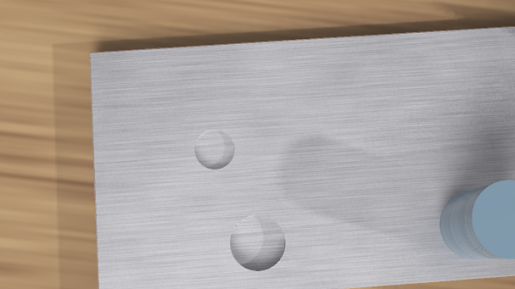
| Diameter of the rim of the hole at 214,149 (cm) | 1.5 cm |
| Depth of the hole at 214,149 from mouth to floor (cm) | 0.3 cm |
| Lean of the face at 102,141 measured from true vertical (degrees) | 90 deg |
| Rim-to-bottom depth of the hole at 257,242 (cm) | 0.7 cm |
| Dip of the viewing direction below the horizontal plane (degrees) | 83 deg |
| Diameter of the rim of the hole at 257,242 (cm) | 2.1 cm |
